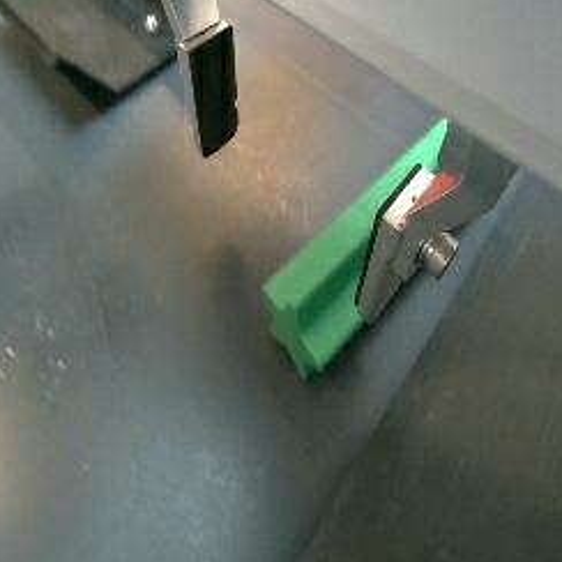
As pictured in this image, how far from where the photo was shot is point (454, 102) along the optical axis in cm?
6.7

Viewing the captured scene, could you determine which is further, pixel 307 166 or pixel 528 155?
pixel 307 166

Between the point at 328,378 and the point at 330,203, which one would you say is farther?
the point at 330,203

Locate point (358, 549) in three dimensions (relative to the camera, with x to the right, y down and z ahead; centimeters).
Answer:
(2.4, 6.2, 11.1)

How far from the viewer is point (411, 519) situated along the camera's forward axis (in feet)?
0.354

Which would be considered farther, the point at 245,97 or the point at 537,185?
the point at 245,97

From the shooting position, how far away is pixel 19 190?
19.0cm

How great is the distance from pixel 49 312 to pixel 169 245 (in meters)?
0.059

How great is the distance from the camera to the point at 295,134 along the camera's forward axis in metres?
0.217

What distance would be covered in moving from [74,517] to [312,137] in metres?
0.183

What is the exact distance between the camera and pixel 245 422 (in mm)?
146

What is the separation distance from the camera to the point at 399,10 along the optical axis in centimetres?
6.8

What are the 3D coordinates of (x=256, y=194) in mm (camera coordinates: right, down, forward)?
(-13, -35, 196)

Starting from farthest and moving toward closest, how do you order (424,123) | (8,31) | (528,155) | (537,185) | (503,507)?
(8,31) → (424,123) → (537,185) → (503,507) → (528,155)

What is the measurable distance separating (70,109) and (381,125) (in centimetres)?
19.4

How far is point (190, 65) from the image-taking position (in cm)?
14.4

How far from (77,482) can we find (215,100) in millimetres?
130

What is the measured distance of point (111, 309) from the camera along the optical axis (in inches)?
6.44

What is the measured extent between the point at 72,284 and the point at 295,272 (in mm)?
108

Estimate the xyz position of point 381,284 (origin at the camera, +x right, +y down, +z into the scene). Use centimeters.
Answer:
(3.3, 0.1, 12.1)

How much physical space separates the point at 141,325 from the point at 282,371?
2.58 inches

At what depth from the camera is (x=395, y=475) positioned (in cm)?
12.1

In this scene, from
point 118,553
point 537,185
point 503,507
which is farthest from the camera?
point 537,185
